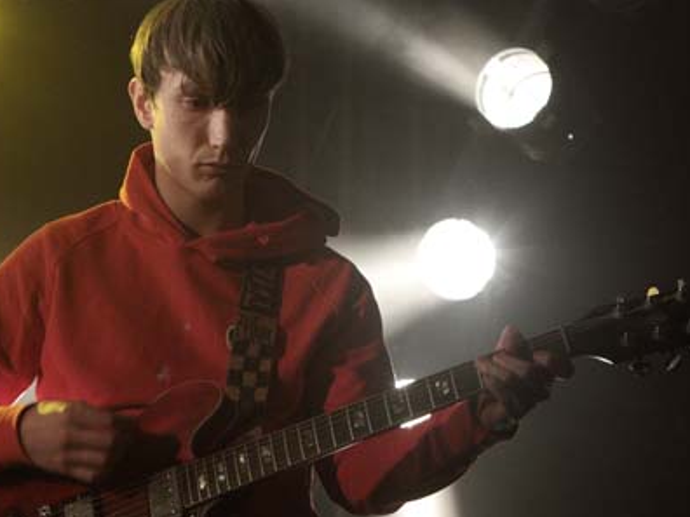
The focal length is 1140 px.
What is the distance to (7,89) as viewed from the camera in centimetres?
289

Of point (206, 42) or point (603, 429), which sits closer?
point (206, 42)

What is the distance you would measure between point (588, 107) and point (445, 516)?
107 cm

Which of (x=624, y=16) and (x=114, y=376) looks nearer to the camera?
(x=114, y=376)

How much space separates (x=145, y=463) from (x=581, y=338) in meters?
0.79

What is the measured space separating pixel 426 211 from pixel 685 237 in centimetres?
65

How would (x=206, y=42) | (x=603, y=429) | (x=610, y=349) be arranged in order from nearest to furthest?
(x=610, y=349) → (x=206, y=42) → (x=603, y=429)

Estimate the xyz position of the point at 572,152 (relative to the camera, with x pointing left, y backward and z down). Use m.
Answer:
(-0.57, -2.89, -0.27)

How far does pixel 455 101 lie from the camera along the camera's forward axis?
9.65 feet

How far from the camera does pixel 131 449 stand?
203 cm

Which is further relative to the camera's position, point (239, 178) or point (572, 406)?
point (572, 406)

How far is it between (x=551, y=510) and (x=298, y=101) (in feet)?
3.93

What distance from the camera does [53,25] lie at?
9.62 ft

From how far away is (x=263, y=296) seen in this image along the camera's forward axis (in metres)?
2.27

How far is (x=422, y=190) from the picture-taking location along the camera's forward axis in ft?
9.56

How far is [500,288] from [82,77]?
118 centimetres

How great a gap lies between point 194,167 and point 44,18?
0.85 meters

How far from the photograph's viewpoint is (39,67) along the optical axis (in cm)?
291

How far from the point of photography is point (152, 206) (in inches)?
92.3

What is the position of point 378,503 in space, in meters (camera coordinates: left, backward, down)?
(-0.07, -2.24, 0.48)

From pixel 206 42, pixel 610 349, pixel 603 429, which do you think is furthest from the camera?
pixel 603 429

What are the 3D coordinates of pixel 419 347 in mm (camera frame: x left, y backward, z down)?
(-184, -2845, 221)

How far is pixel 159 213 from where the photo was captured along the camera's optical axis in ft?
7.66
